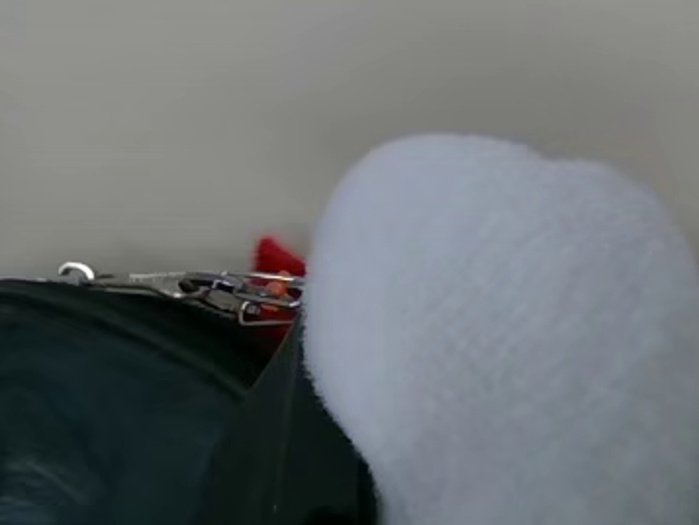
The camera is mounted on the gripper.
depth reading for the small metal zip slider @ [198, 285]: 4.5 inches.
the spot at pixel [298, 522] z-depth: 2.3 inches.
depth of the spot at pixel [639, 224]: 2.6 inches.
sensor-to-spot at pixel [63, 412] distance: 4.3 inches.
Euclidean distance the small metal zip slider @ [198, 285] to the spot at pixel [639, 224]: 2.7 inches.
